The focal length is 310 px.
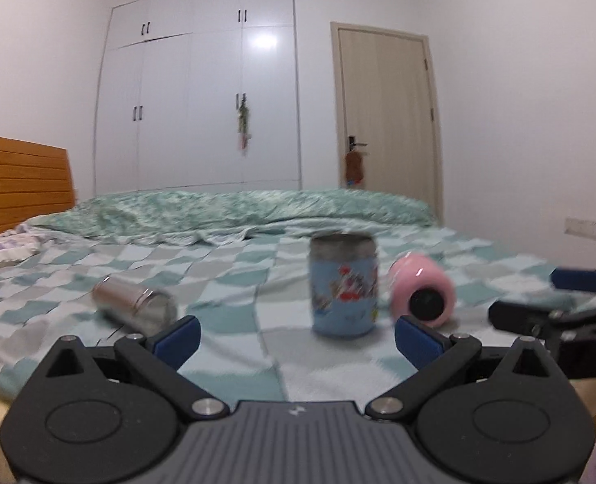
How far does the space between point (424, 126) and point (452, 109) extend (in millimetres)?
301

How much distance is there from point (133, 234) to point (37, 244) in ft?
1.37

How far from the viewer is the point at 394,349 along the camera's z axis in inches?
11.83

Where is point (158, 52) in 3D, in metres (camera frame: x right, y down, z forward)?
(-1.174, -1.600, 2.020)

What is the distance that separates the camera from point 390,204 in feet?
3.99

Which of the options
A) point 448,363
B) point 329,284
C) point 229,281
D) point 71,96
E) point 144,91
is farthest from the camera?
point 144,91

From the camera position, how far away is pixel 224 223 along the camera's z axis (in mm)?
1106

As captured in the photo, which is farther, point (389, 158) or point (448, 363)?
point (389, 158)

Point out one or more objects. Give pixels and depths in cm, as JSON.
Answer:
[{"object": "bed", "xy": [235, 305], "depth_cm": 45.5}]

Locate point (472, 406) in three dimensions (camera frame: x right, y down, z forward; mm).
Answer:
(39, 37, 53)

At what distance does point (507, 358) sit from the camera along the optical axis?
7.1cm

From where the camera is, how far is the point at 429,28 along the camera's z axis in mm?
2170

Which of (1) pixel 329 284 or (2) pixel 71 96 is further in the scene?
(2) pixel 71 96

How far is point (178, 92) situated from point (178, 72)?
187mm

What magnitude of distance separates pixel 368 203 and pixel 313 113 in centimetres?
135.3

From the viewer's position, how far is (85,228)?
1059 mm

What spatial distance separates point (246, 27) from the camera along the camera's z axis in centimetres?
206.3

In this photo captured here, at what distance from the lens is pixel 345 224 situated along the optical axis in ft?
3.58
